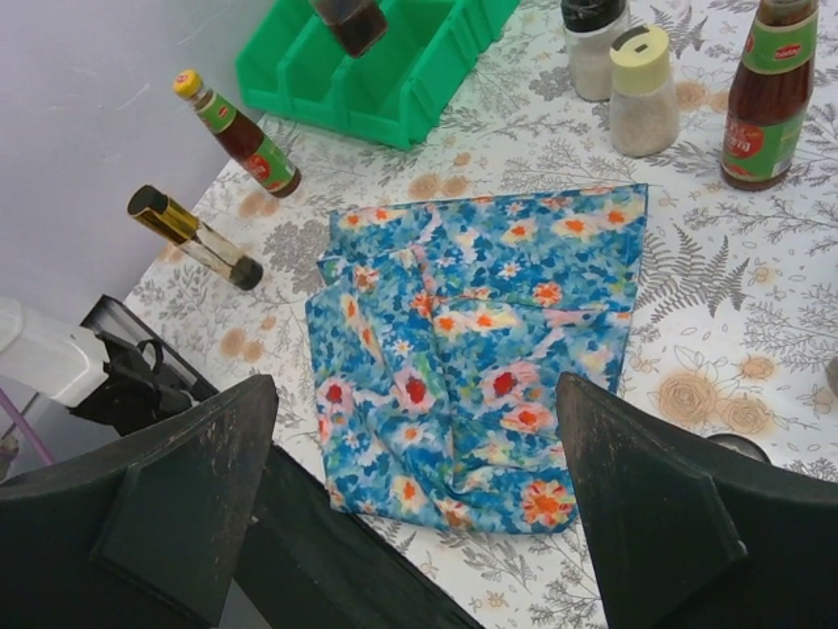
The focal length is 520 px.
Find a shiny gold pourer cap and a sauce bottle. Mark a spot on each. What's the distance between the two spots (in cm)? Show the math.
Shiny gold pourer cap: at (152, 209), depth ≈ 52.9 cm
Sauce bottle: at (773, 81), depth ≈ 35.2 cm
Offset in the image plane ≈ 52.4 cm
Depth offset = 52.9 − 35.2 = 17.7 cm
Straight-line distance = √(offset in the image plane² + depth offset²) = √(52.4² + 17.7²) = 55.3 cm
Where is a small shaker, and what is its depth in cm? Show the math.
Location: (644, 104)
Edge pixels: (644, 26), (644, 155)
Size in pixels = 155 − 26 = 129 px
Actual size ≈ 11.4 cm
Depth = focal length × actual size / size in pixels = 520 × 11.4 / 129 = 46.0 cm
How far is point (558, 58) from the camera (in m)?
0.609
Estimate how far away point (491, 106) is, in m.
0.621
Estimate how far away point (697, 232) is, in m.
0.453
